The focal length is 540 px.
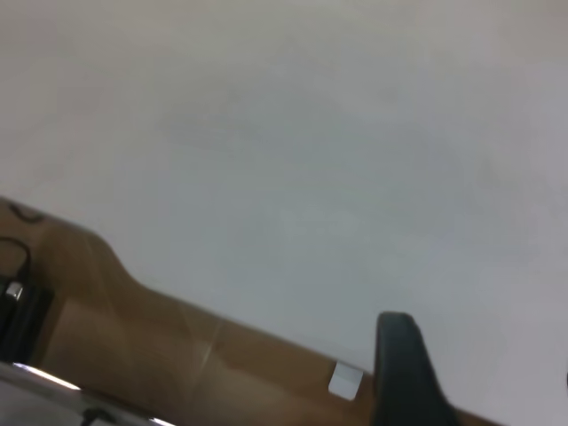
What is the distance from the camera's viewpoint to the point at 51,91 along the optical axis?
451 mm

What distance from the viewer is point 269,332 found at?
401 mm

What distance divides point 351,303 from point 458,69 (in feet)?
0.736

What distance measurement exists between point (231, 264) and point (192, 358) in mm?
636

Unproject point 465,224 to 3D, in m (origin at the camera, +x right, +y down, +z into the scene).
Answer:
(0.147, 0.006, 0.427)

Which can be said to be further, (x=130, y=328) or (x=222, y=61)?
(x=130, y=328)

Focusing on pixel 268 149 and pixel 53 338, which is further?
pixel 53 338

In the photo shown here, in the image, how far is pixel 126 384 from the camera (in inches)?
38.68

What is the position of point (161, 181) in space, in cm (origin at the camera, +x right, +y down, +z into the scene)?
(-9.4, -2.9, 43.1)

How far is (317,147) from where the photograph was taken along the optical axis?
443mm

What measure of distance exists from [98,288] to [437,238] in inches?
30.20

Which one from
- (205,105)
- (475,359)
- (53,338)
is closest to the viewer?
(475,359)

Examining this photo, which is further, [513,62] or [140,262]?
[513,62]

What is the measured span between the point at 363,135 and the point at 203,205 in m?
0.144

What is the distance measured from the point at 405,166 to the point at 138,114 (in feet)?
0.733

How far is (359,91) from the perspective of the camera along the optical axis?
0.459m

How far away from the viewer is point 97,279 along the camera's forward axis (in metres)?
1.027

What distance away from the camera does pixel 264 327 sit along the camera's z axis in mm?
401

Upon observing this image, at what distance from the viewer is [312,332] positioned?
15.78 inches

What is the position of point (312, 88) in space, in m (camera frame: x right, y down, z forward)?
(0.029, -0.110, 0.458)

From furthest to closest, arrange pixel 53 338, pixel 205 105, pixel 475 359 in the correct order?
pixel 53 338
pixel 205 105
pixel 475 359

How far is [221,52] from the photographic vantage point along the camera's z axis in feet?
1.528
